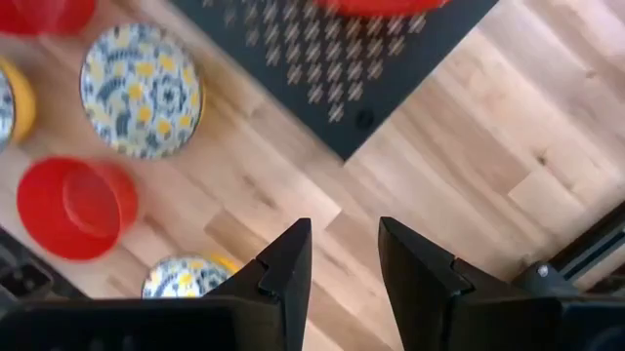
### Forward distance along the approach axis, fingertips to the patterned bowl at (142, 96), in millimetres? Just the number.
249

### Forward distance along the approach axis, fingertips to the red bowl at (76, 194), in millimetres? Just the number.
251

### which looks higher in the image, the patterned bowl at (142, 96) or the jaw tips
the patterned bowl at (142, 96)

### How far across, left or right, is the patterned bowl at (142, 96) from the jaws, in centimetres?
19.8 left

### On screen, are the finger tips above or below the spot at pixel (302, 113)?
below

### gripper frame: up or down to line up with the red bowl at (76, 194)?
down

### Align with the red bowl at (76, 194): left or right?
left

